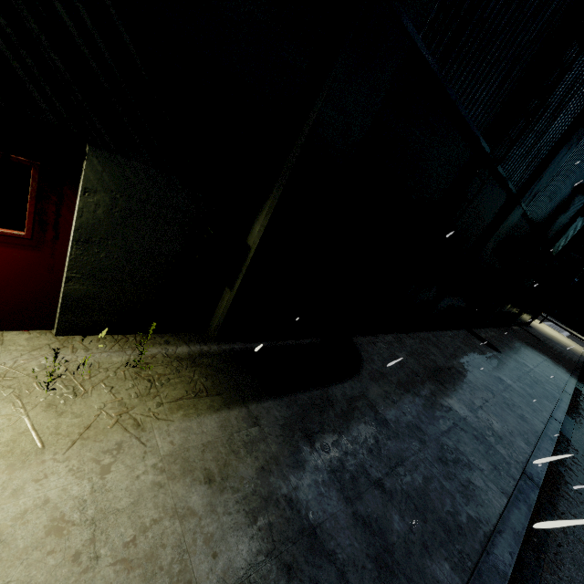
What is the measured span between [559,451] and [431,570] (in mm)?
7356

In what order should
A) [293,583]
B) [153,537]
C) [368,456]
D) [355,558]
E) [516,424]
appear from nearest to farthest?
1. [153,537]
2. [293,583]
3. [355,558]
4. [368,456]
5. [516,424]

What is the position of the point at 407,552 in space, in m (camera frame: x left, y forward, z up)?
(-1.30, 3.30, -2.94)

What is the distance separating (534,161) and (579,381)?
52.9 ft

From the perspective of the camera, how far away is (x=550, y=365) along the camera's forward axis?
16.0 m

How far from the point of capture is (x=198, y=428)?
11.2 ft

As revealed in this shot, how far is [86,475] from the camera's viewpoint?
2.55 m

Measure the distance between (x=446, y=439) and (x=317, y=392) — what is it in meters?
2.79

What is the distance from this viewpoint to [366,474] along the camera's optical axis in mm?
3969

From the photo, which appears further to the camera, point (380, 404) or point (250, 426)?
point (380, 404)

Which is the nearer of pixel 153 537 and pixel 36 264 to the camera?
pixel 153 537

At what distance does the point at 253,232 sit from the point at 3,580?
12.4ft

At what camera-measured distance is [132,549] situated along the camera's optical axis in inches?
90.3

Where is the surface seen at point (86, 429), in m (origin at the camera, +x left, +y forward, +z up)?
(2.01, 2.86, -1.34)

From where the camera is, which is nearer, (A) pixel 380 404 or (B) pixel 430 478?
(B) pixel 430 478

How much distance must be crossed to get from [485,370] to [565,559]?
6.05 meters

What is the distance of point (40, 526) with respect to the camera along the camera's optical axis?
217 cm

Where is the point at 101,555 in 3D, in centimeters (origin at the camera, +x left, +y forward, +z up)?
(143, 219, -198)

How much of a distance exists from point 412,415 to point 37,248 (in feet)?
20.8

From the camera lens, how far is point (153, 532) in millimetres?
2439

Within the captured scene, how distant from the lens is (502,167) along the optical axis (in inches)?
282

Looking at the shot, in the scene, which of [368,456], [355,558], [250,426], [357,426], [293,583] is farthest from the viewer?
[357,426]

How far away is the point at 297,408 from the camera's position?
14.5 feet
